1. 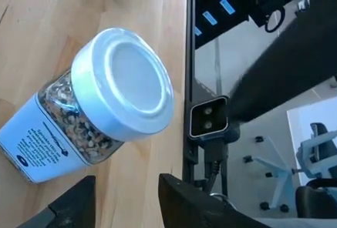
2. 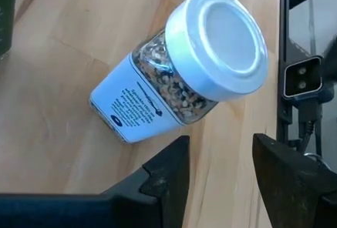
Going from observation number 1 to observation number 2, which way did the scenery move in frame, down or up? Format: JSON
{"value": "up"}
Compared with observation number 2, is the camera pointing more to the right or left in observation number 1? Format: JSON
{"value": "right"}
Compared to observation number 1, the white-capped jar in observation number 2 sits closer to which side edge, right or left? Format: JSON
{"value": "right"}
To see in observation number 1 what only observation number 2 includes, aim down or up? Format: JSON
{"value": "down"}
